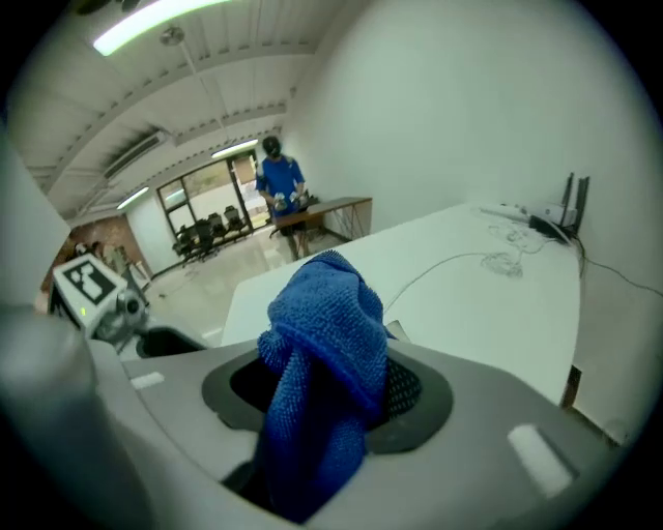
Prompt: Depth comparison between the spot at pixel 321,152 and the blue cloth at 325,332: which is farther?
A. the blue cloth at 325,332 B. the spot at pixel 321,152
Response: B

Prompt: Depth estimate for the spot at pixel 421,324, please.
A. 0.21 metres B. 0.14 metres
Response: A

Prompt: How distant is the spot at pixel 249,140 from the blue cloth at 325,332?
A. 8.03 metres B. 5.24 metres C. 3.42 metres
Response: B

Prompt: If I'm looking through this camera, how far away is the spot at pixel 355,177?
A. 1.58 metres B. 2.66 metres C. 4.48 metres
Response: A

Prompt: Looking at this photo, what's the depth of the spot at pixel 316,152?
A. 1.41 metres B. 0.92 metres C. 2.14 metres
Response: C

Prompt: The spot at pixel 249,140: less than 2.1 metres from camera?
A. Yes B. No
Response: B

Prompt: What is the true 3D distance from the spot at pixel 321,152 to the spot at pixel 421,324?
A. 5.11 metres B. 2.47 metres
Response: B

